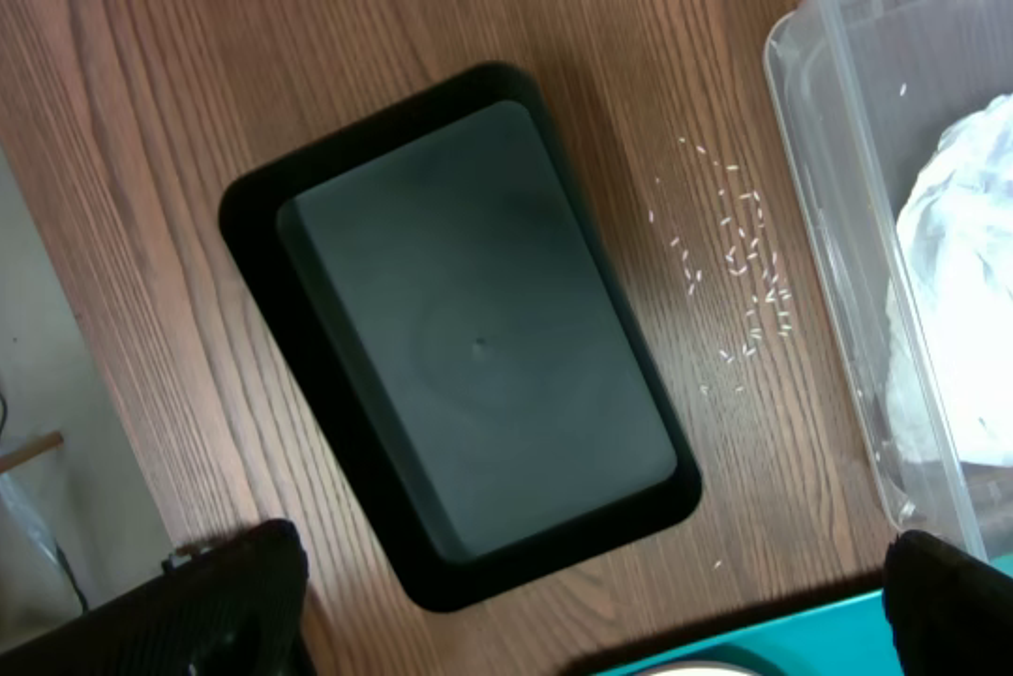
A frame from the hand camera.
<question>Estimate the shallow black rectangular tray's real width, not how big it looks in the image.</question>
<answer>19.3cm</answer>
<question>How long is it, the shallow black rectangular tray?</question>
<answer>28.8cm</answer>
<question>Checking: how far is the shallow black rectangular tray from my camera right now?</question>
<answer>38.9cm</answer>
